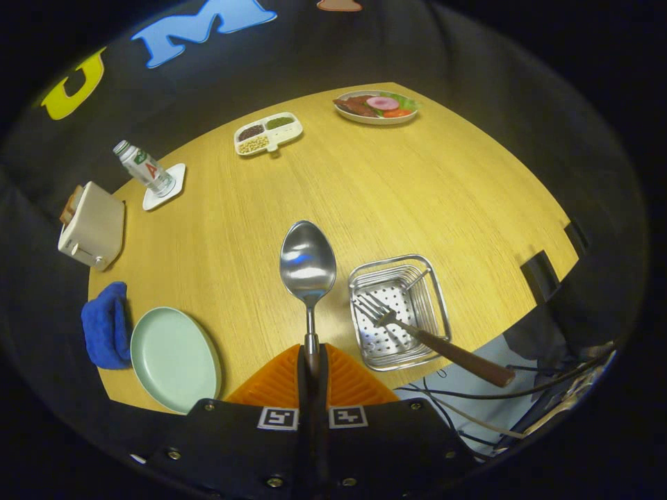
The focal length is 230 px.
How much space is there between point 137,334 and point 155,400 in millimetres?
143

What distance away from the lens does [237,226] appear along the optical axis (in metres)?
0.356

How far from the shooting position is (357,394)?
0.081 meters

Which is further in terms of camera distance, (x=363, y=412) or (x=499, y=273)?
(x=499, y=273)

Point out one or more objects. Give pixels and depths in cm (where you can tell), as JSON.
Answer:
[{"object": "wire cutlery holder", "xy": [399, 309]}, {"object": "pale green plate", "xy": [174, 357], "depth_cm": 24.6}, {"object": "spoon", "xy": [308, 267], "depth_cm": 15.0}, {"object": "wooden table", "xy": [392, 187], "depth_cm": 34.6}, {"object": "blue cloth", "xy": [105, 333]}, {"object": "fork", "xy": [420, 337]}]

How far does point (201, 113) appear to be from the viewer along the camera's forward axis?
491 mm

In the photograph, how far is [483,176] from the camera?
0.337 m

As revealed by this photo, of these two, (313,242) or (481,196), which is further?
(481,196)

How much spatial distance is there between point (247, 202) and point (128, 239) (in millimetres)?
376

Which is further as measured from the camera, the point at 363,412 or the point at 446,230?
the point at 446,230

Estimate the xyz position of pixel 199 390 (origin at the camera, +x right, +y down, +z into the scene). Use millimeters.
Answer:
(-185, 229, 220)

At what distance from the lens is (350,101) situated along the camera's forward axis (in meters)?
0.474

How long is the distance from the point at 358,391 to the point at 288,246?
11.4cm

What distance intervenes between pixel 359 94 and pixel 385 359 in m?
0.703

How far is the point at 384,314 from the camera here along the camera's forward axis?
0.245m

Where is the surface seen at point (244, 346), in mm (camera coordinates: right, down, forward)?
(-113, 142, 253)

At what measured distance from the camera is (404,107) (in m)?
0.434

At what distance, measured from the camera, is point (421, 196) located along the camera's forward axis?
0.328m
